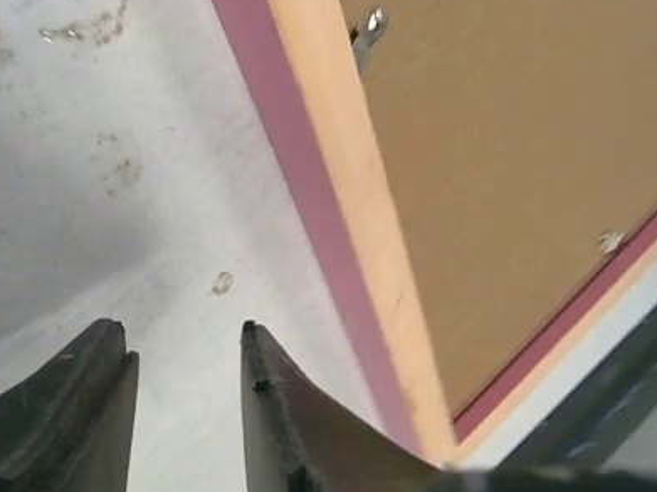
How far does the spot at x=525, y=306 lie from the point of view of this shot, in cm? Approx. 29.3 centimeters.
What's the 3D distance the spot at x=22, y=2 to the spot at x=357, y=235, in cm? Approx. 9.4 centimeters.
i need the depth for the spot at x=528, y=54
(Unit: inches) Approx. 8.6 inches.
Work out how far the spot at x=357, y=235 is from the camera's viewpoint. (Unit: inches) Approx. 7.1 inches.
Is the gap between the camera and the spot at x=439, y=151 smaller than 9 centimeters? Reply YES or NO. NO.
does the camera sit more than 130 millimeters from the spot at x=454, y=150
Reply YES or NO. YES.
